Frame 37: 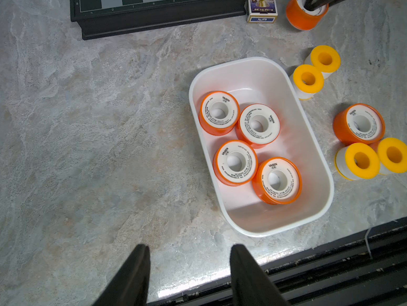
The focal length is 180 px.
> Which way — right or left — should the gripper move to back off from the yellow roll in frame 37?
Left
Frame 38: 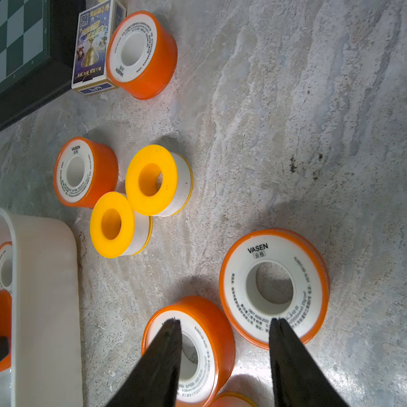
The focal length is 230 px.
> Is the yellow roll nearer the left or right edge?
Left
